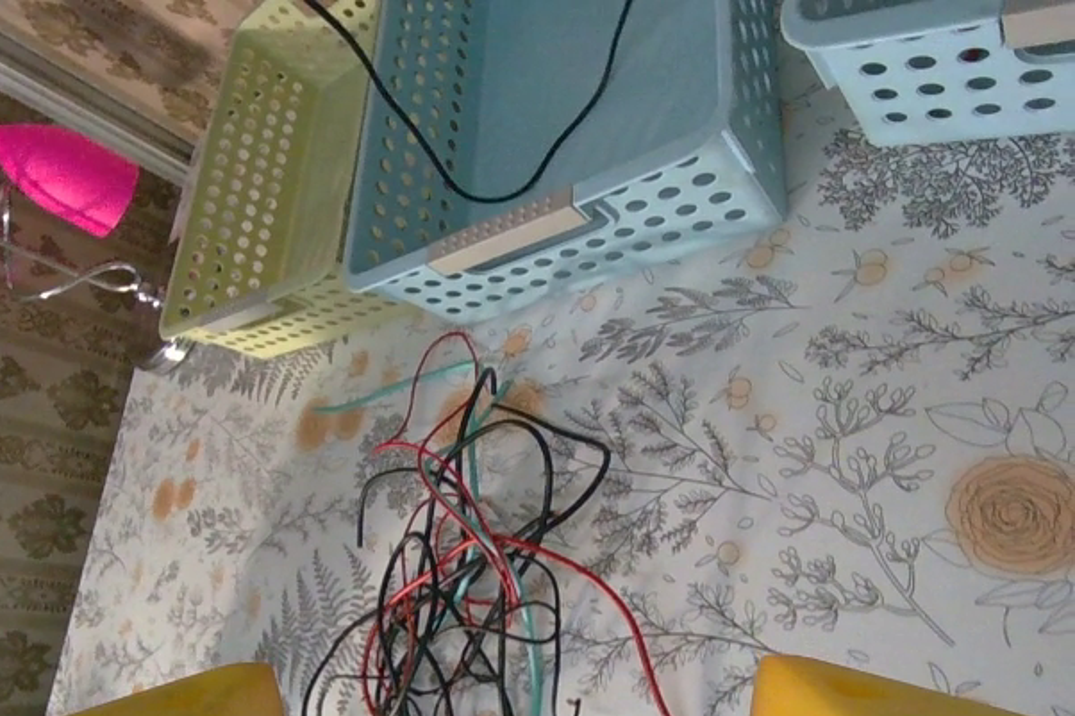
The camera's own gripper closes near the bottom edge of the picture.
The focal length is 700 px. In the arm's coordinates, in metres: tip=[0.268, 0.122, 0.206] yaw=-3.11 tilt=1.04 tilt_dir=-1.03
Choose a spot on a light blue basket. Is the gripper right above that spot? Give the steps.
Light blue basket: pixel (672, 170)
Spot straight below the gripper: (883, 707)
Gap right in the picture ≈ -0.015 m
Gap up in the picture ≈ 0.185 m
Picture right, in the arm's axes = (cos(yaw), sin(yaw)) = (cos(-3.11), sin(-3.11)) = (-1.000, -0.032)
Picture up, in the arm's axes = (-sin(yaw), cos(yaw)) = (0.032, -1.000)
Move = gap right · picture right + gap up · picture up = -0.015 · (-1.000, -0.032) + 0.185 · (0.032, -1.000) = (0.021, -0.185) m
New position = tip + move = (0.268, 0.122) + (0.021, -0.185) = (0.289, -0.063) m
Length of the move = √(0.021² + (-0.185)²) = 0.186 m
Lined up (within 0.02 m)? 0.186 ≥ 0.02, so no
